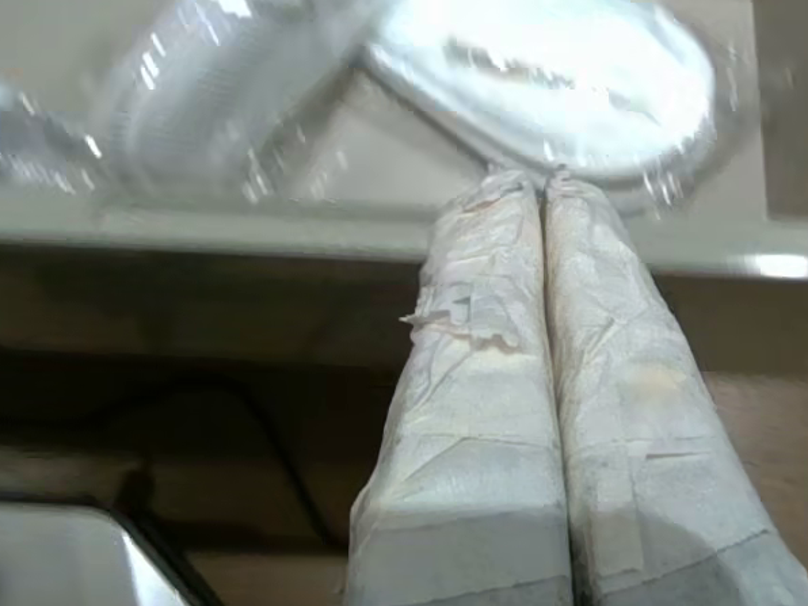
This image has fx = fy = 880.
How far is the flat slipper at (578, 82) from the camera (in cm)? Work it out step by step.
Real size ≈ 19.4 cm
Endpoints: (388, 12), (716, 133)
Size in pixels = √((716 - 388)² + (133 - 12)²) = 350 px
Depth = focal length · real size / size in pixels = 880 · 19.4 / 350 = 48.8 cm
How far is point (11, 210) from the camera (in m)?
0.277
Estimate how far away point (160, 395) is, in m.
0.853
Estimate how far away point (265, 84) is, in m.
0.442
